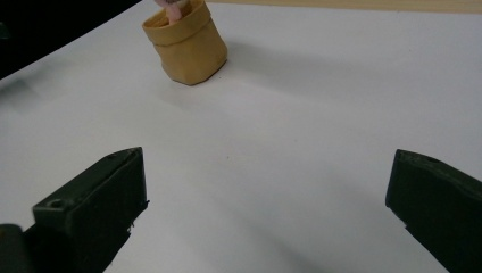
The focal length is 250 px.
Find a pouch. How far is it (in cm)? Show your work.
Position in the image: (185, 48)
Opposite edges: (158, 54), (215, 25)
Size in the image = sqrt((215 - 158)**2 + (54 - 25)**2) = 64 px
True size ~ 7.4 cm
Distance = focal length * true size / size in the image = 250 * 7.4 / 64 = 28.9 cm
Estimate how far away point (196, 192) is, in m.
0.203
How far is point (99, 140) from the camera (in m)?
0.282
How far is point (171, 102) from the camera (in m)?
0.296
